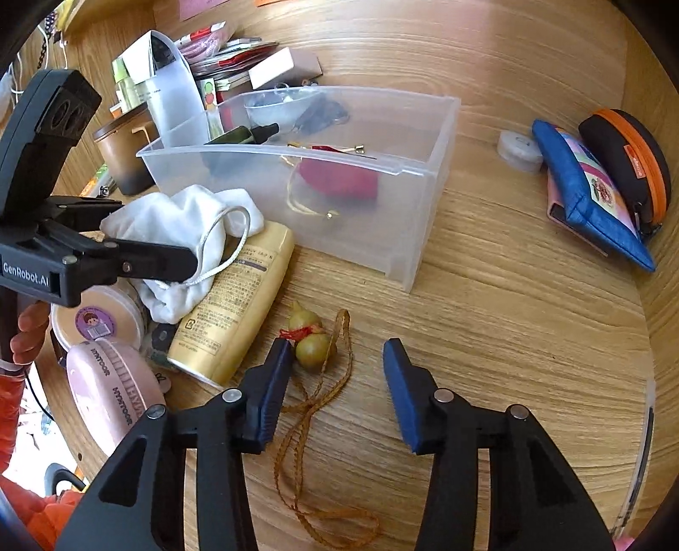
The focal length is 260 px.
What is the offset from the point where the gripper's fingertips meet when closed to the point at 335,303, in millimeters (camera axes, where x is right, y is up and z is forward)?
(-1, 24, 19)

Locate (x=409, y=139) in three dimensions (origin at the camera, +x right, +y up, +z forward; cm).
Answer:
(7.2, 13.9, 22.1)

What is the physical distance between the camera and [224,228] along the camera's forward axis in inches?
5.25

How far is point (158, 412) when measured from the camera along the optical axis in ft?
0.197

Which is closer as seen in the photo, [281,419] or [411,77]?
[281,419]

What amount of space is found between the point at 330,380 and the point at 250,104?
322mm

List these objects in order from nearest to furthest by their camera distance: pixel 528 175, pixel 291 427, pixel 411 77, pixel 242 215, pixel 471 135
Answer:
pixel 291 427 → pixel 242 215 → pixel 528 175 → pixel 411 77 → pixel 471 135

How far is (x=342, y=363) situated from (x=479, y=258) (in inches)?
4.55

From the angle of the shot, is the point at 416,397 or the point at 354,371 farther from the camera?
the point at 354,371

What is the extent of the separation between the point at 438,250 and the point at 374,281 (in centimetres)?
5.2

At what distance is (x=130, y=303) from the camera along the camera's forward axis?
0.360 feet

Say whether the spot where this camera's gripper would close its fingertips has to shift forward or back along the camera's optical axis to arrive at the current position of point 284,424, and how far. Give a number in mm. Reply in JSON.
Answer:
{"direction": "back", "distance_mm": 21}

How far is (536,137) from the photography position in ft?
0.679

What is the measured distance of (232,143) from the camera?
0.755ft

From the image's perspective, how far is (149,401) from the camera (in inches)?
3.24

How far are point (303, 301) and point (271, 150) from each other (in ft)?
0.279

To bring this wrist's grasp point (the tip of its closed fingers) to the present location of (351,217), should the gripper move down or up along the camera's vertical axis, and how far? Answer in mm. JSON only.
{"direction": "up", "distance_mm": 69}

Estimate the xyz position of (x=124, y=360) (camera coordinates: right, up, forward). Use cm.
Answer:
(-9.0, -3.4, 8.2)

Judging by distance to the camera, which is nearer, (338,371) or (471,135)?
(338,371)

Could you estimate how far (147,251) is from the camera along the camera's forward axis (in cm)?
10.1

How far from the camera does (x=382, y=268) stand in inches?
5.98

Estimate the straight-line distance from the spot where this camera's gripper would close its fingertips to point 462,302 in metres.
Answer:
0.078

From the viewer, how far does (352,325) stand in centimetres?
13.9

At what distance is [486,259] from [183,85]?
0.408m

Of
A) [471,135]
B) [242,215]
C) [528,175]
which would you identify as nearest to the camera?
[242,215]

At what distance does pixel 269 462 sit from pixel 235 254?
0.354 feet

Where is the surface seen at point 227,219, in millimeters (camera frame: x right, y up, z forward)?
(-61, 35, 136)
